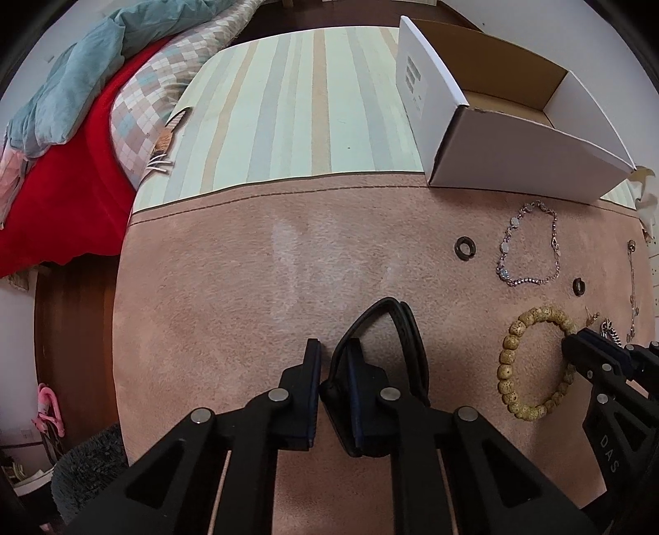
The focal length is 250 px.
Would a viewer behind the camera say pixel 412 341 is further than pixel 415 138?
No

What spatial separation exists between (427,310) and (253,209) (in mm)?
122

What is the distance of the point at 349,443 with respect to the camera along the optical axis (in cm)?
10.1

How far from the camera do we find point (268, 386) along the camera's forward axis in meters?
0.13

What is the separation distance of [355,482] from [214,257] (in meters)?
0.17

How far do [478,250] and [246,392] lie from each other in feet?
0.53

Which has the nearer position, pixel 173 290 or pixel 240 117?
pixel 173 290

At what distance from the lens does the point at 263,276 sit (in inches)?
5.64

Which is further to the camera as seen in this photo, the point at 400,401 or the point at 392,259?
the point at 392,259

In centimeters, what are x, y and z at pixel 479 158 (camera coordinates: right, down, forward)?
(8.2, -6.7, 11.1)

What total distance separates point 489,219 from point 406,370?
0.355 ft

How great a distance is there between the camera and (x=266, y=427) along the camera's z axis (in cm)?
6.2

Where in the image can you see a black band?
(405, 325)

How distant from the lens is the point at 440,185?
0.14 meters

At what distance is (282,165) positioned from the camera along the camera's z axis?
6.25 inches

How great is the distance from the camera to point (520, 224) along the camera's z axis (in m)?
0.14

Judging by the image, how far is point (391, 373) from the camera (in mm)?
126

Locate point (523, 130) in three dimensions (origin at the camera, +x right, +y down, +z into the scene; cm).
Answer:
(9.4, -7.3, 8.0)
